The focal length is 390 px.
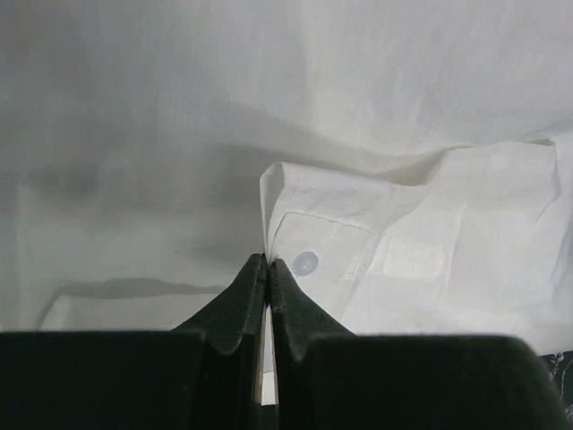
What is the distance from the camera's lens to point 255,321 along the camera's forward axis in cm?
9.0

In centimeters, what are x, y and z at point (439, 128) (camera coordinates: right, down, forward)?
(8.5, -4.8, 21.8)

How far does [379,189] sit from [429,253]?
0.207ft

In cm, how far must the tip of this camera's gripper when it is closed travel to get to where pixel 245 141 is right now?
6.8

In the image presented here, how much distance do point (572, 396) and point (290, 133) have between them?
0.449 m

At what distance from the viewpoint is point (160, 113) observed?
0.170 metres

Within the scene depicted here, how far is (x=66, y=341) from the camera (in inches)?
1.28

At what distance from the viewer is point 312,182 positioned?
0.202m

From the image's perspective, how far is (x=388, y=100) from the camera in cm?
20.1

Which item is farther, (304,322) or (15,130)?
(15,130)

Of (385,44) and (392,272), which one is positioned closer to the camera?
(385,44)

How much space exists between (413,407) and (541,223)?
0.301 m

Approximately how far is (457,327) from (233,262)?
18.3cm

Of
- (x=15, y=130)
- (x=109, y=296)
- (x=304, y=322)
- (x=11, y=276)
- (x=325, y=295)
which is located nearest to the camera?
(x=304, y=322)

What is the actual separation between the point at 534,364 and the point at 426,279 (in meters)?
0.238

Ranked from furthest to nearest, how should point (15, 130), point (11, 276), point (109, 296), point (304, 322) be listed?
point (109, 296) > point (11, 276) > point (15, 130) > point (304, 322)

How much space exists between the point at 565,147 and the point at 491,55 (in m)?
0.101

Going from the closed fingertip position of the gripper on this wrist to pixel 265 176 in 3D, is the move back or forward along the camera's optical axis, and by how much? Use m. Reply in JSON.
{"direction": "forward", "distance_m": 0.045}

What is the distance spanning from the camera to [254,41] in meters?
0.170

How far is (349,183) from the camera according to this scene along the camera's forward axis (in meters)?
0.211

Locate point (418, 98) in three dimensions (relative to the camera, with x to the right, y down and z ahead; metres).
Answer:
(0.069, -0.061, 0.205)

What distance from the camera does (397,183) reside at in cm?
22.5

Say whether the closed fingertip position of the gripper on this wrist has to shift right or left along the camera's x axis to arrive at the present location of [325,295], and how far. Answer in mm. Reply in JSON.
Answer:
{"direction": "right", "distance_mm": 31}

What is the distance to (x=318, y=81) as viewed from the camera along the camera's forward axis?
0.610ft

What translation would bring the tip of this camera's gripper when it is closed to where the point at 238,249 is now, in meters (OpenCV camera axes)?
(-0.019, -0.001, 0.060)

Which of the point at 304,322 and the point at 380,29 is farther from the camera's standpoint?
the point at 380,29

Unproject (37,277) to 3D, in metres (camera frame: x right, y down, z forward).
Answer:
(-0.119, 0.030, 0.179)
